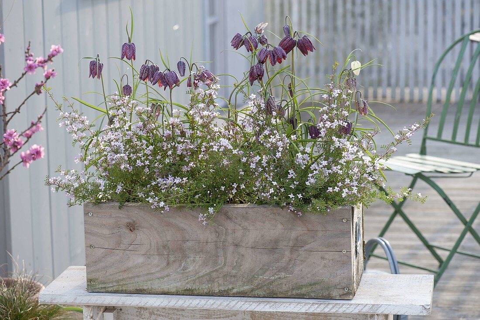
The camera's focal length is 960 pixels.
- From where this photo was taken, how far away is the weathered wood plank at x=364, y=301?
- ~173 centimeters
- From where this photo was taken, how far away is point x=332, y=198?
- ~171 centimeters
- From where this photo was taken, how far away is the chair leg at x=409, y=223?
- ~298 centimeters
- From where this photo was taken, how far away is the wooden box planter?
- ~175 centimeters
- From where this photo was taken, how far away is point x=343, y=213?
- ~170 centimeters
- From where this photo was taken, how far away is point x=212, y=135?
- ~177 centimeters
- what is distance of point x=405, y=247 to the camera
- ~392 centimeters
